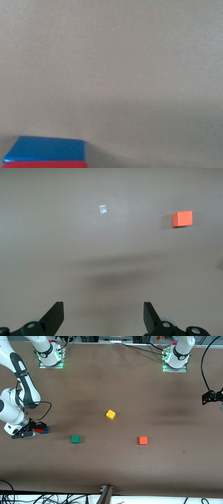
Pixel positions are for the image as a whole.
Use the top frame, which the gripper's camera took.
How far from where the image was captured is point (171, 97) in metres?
0.23

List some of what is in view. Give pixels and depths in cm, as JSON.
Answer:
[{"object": "blue block", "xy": [45, 149], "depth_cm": 20.3}]

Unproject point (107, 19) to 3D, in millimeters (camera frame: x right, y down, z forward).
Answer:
(-4, -48, 224)

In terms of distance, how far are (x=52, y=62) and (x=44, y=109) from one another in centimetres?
3.6

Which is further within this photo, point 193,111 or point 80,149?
point 193,111

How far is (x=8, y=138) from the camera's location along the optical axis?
22.6cm

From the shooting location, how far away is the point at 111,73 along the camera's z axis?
229 mm

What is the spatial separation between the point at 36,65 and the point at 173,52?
102 millimetres

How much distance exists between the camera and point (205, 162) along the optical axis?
243 millimetres

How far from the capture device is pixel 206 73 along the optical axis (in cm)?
23.6

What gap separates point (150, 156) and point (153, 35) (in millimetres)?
91

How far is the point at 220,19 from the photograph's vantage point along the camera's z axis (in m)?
0.23

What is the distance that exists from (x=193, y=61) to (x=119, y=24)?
60 millimetres

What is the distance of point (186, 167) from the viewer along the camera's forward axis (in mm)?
242

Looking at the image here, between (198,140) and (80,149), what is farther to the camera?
(198,140)

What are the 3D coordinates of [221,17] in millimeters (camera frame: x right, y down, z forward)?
(79, -49, 232)

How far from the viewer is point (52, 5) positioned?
0.719 feet
